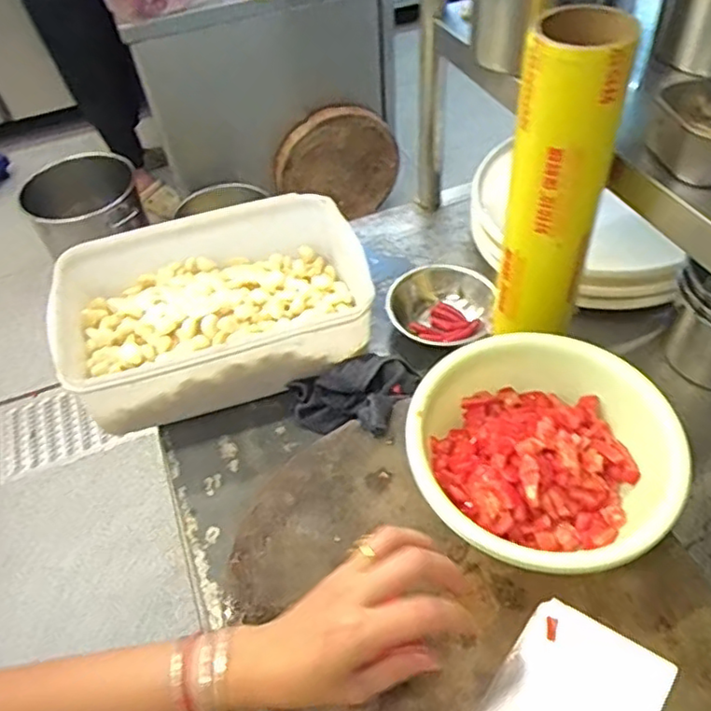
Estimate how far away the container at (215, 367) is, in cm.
82.2
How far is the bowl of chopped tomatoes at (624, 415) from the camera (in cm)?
56.9
